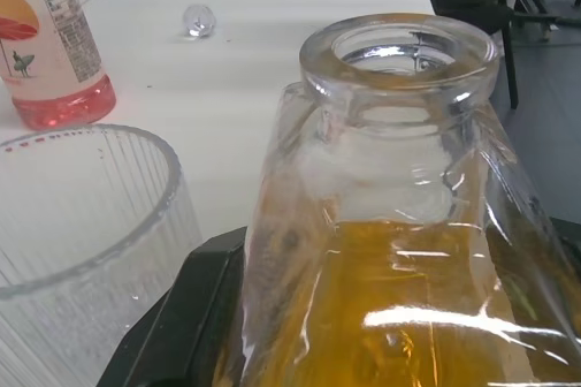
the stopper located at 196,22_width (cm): 3.1
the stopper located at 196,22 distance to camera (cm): 44.1
